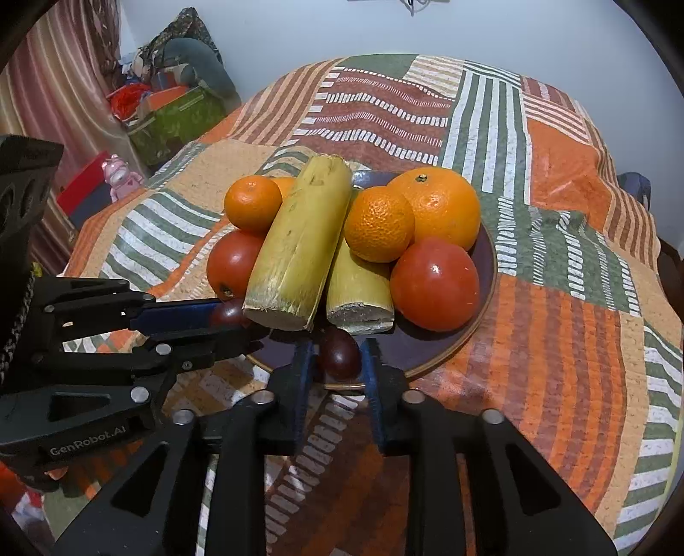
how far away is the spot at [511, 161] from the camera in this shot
21.9 cm.
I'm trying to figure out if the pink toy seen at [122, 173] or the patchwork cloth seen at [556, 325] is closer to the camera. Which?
The patchwork cloth.
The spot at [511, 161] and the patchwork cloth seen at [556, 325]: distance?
19.7 cm.
